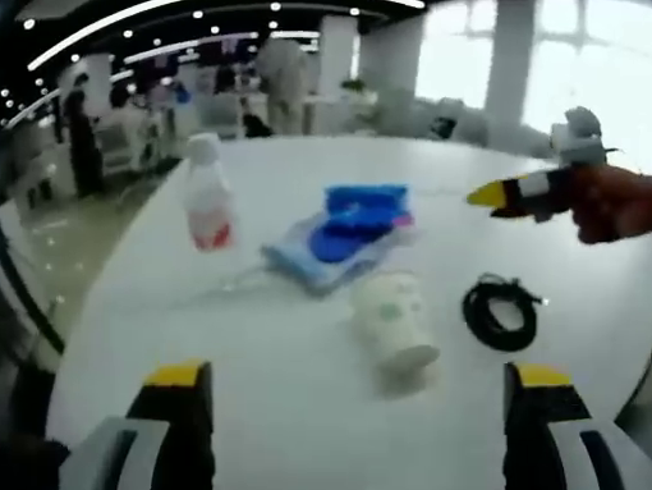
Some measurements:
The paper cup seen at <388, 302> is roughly 5.5 cm across.
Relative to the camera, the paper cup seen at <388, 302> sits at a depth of 23.0 cm.
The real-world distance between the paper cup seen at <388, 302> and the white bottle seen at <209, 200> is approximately 19.1 cm.
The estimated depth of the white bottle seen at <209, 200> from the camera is 22.9 cm.
